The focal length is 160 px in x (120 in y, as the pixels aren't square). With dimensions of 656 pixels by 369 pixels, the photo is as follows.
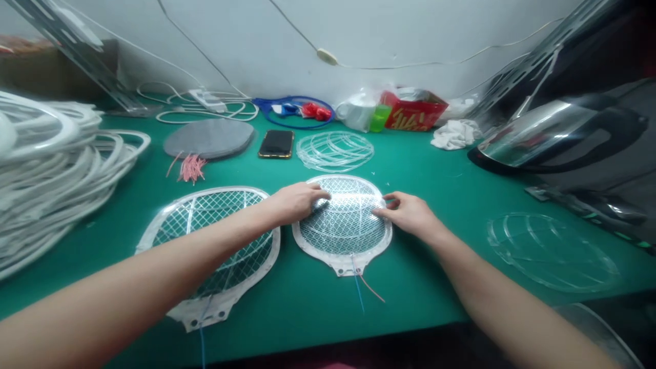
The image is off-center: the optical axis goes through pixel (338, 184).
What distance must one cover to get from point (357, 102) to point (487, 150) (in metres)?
0.430

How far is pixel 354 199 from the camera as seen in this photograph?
330mm

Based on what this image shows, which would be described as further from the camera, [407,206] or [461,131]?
[461,131]

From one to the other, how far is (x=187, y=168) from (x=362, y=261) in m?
0.392

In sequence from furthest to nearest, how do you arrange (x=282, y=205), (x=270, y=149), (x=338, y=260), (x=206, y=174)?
1. (x=270, y=149)
2. (x=206, y=174)
3. (x=338, y=260)
4. (x=282, y=205)

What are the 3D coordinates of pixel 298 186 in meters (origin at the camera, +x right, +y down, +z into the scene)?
(-0.061, 0.005, 0.246)

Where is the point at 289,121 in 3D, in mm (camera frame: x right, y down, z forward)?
(-162, -272, 533)

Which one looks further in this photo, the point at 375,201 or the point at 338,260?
the point at 375,201

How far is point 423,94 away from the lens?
1.774 ft

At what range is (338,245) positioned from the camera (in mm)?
256

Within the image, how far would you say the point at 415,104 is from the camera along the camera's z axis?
51.4cm

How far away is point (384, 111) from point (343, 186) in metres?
0.379

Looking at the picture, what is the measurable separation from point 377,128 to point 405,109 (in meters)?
0.118

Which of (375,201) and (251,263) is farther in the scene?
(375,201)

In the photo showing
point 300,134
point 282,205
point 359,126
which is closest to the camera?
point 282,205

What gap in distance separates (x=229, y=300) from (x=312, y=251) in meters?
0.116

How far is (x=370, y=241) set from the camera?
26.9cm

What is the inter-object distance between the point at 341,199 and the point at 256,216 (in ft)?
0.555

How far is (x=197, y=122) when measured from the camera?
0.432 metres

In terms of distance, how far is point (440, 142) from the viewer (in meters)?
0.533

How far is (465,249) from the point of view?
0.202 m

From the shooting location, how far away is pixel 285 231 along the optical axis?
26.1cm

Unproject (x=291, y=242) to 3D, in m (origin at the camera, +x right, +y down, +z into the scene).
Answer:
(-0.073, 0.121, 0.250)
